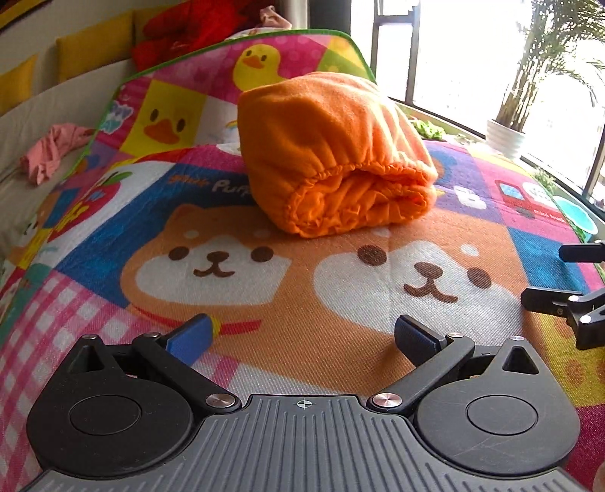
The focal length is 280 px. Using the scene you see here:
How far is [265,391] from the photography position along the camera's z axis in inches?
5.02

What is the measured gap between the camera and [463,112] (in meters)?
2.08

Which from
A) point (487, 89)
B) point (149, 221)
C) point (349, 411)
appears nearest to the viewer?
point (349, 411)

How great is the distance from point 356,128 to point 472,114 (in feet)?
8.48

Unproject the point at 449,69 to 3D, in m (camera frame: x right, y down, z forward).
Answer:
(1.360, -1.680, 1.976)

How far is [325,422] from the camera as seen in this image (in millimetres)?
54

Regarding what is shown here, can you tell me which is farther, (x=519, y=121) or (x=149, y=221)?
(x=519, y=121)

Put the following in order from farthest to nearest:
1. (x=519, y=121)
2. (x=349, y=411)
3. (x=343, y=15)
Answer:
(x=519, y=121), (x=343, y=15), (x=349, y=411)

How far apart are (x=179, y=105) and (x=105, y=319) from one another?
57.3cm

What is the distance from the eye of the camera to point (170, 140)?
22.55 inches

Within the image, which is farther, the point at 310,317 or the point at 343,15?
the point at 343,15

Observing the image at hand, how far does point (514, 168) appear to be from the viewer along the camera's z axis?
384 mm

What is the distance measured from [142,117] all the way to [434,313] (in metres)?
0.73

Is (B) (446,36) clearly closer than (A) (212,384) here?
No

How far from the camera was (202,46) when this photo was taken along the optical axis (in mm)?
724

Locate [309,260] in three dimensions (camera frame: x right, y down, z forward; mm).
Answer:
(5, 7, 202)

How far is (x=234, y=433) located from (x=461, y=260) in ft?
0.70

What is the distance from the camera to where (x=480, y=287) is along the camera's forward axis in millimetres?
181

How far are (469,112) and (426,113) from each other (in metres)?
0.45

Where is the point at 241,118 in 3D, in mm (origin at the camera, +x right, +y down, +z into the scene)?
(-53, -111, 219)

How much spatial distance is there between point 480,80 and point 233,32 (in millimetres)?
2138

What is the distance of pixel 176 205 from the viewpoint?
25.6 centimetres

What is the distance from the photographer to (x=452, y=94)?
6.840 feet
